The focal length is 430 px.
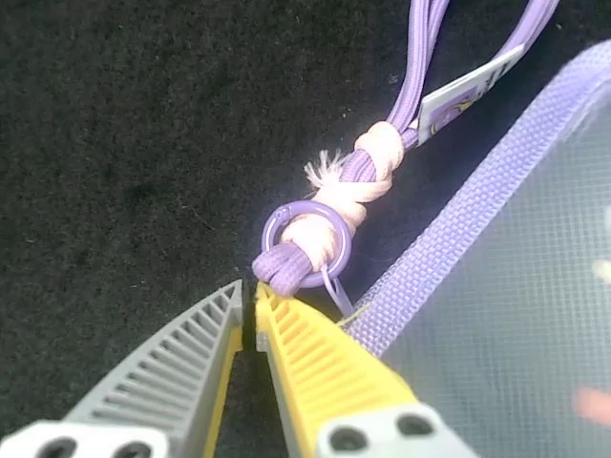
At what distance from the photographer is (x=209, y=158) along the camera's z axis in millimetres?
145

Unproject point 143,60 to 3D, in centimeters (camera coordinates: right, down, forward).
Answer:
(-5.1, -5.5, 14.8)

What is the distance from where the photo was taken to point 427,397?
13.5cm

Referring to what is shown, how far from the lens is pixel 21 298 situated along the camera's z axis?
144 millimetres

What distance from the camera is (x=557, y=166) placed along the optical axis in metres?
0.139

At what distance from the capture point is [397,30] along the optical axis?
0.476ft

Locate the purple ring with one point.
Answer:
[307, 243]

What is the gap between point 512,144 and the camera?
12.7 cm

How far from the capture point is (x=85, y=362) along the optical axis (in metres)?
0.142

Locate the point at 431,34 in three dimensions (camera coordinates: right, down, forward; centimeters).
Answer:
(4.3, -6.0, 13.8)

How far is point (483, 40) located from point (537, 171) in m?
0.046

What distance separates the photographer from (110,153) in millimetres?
146

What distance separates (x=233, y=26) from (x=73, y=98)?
2.34 inches

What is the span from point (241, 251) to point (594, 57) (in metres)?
0.122

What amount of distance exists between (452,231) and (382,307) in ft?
0.097
